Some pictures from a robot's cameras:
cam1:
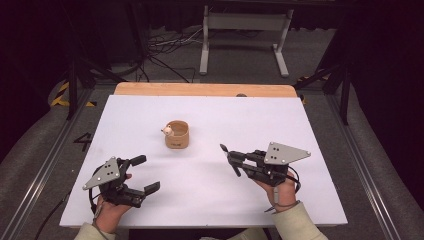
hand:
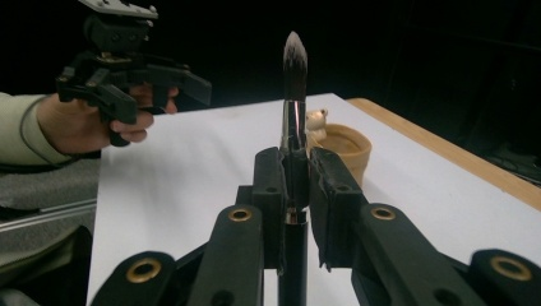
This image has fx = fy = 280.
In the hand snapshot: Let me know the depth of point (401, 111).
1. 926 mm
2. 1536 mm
2.
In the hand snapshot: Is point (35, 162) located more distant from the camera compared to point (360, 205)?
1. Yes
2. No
1.
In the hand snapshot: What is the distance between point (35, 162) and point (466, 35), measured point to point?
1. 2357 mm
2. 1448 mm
2.
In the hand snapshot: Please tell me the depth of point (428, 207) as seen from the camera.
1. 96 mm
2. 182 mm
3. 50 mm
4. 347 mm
4.
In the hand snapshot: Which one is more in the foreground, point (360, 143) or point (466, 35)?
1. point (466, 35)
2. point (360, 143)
2.
